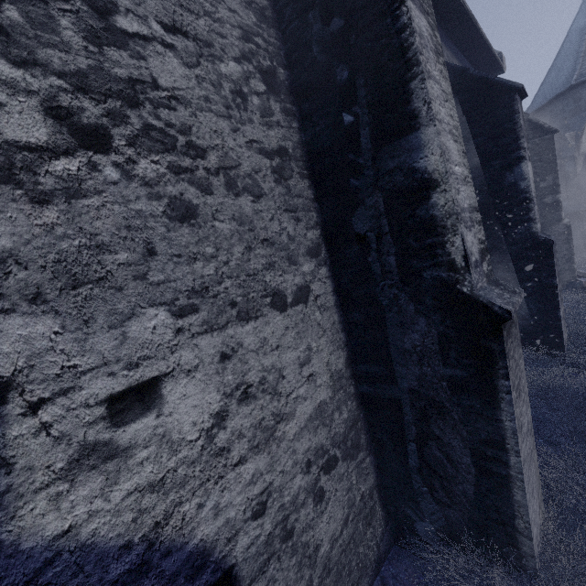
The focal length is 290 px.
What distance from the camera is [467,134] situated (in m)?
5.26

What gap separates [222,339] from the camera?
1770 millimetres

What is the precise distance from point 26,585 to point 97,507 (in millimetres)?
281

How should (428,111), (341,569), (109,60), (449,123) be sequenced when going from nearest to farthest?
1. (109,60)
2. (428,111)
3. (449,123)
4. (341,569)

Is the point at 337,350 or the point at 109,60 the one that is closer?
the point at 109,60

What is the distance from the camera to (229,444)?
1.73m

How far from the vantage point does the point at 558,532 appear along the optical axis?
2316mm

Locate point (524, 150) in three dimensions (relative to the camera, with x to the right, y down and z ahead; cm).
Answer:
(378, -233, 479)

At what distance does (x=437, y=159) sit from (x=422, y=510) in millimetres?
2827

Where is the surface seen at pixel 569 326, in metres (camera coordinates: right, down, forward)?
(5.55, 0.67, 5.87)

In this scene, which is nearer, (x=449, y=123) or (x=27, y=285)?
(x=27, y=285)

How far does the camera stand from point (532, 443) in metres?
2.28

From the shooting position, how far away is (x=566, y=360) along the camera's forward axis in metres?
4.82

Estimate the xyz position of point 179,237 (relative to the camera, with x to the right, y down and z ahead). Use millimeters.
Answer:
(-635, -311, 1645)

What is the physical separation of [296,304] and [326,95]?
1650 mm

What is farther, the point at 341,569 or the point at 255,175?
the point at 341,569

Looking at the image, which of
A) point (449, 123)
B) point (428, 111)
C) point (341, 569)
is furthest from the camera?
point (341, 569)

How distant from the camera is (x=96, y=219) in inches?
53.9

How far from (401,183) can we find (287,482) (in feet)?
7.25

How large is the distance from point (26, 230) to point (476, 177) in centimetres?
630

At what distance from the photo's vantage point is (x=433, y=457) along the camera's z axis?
2355 mm

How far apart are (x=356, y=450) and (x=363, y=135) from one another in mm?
2594

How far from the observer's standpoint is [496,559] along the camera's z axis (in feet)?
7.20
